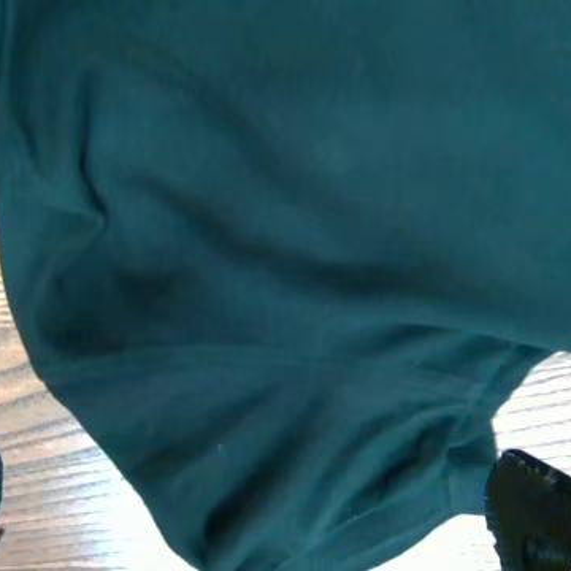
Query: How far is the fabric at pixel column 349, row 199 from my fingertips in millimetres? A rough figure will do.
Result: 131
